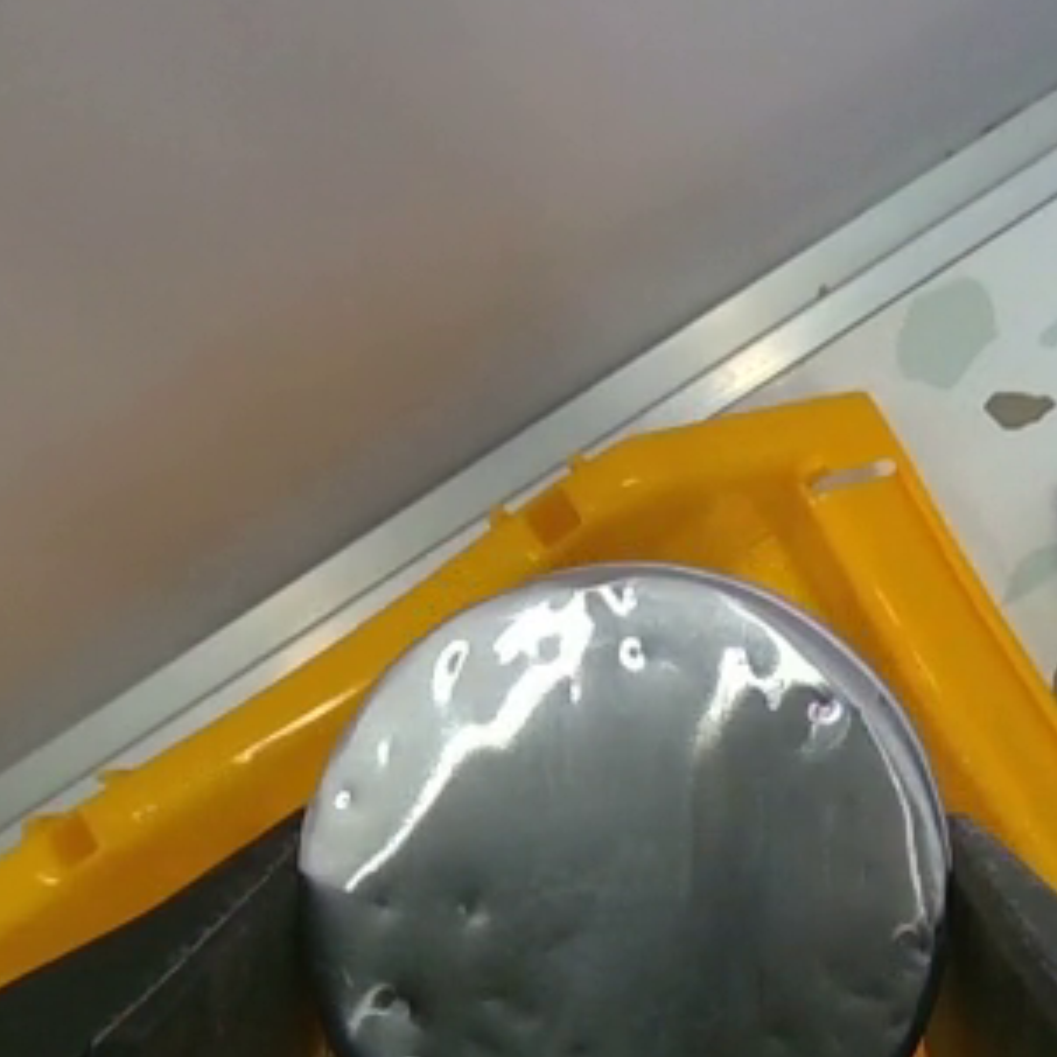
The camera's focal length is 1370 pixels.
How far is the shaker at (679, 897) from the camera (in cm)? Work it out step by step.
Actual size ≈ 5.6 cm
Endpoints: (302, 897), (946, 897)
Size in pixels = 946 - 302 = 644 px
Depth = focal length * actual size / size in pixels = 1370 * 5.6 / 644 = 11.9 cm
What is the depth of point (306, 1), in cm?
16.1
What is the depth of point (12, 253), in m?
0.171
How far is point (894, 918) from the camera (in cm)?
11.4
